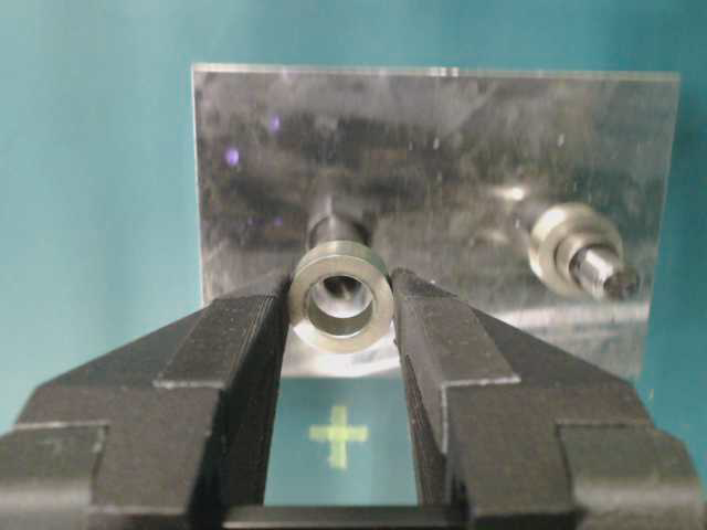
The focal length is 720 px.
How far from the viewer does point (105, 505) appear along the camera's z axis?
79 millimetres

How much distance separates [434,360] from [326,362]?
0.452ft

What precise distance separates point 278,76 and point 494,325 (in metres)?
0.127

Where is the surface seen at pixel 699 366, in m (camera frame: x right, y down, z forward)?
(0.133, 0.034, 0.271)

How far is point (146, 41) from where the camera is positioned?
0.751 feet

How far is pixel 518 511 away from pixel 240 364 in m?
0.045

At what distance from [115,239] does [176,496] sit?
0.182 metres

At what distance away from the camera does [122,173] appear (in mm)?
241

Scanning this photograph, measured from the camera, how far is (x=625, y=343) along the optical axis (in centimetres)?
24.1

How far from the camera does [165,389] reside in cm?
8.9

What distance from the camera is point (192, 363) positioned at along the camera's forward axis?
9.8 centimetres

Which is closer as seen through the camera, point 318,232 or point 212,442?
point 212,442

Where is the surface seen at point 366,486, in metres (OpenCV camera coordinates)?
(0.007, 0.083, 0.281)

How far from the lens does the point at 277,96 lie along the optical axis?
0.703 ft

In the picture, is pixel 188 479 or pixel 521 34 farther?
pixel 521 34

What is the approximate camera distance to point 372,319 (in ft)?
0.532

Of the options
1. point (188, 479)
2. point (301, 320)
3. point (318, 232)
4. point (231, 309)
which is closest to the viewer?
point (188, 479)
